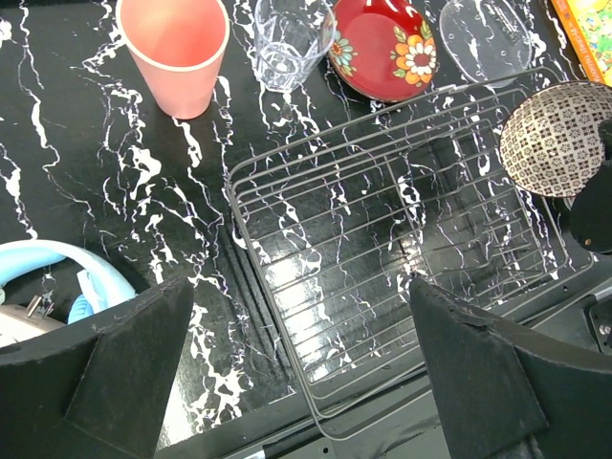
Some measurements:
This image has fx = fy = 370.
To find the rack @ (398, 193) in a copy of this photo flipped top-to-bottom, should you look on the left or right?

right

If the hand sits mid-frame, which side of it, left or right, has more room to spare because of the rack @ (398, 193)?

left

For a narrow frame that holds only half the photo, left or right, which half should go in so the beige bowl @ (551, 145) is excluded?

left

